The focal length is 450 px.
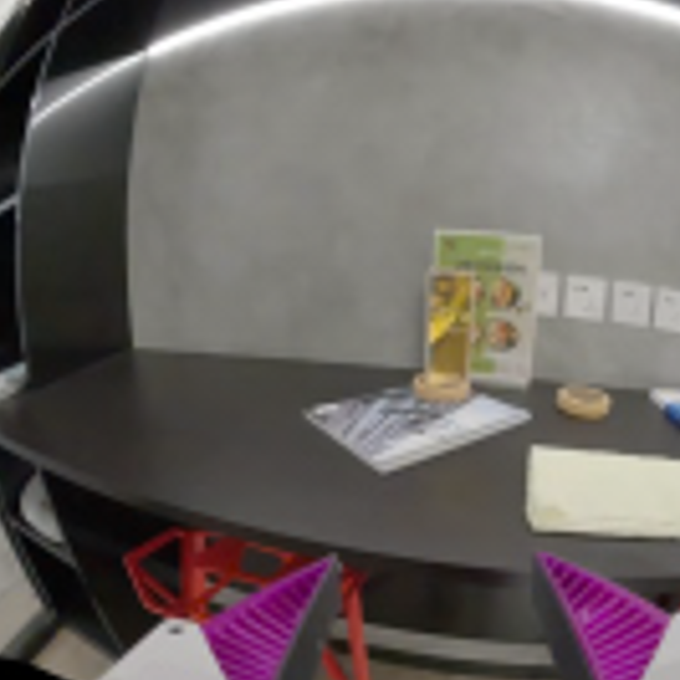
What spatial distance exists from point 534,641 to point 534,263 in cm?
110.8

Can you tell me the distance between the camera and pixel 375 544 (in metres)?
0.41

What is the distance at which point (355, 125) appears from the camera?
0.93 m

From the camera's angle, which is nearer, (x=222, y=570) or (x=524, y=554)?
(x=524, y=554)

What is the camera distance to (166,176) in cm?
112.5

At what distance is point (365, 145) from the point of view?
0.93 metres

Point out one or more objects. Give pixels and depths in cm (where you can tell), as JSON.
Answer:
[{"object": "pale yellow folded towel", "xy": [656, 493], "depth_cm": 42.0}, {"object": "upright printed card", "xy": [478, 314]}, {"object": "magazine", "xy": [411, 426], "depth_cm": 66.9}, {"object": "dark table", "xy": [212, 442], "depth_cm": 65.5}]

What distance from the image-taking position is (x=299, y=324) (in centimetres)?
105.8

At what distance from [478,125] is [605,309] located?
0.47 meters

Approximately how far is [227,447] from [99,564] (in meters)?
0.80

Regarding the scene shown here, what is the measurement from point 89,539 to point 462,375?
3.514ft

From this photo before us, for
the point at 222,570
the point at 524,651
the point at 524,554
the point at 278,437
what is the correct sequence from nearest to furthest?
1. the point at 524,554
2. the point at 278,437
3. the point at 222,570
4. the point at 524,651

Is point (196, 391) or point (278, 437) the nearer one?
point (278, 437)

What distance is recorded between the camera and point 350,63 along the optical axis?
2.968 feet

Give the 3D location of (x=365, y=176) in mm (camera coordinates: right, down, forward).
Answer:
(44, -361, 941)

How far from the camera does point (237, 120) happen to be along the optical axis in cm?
102.4

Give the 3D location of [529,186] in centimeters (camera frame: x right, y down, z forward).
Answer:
(37.2, -32.6, 82.5)

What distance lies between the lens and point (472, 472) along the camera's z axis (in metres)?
0.54
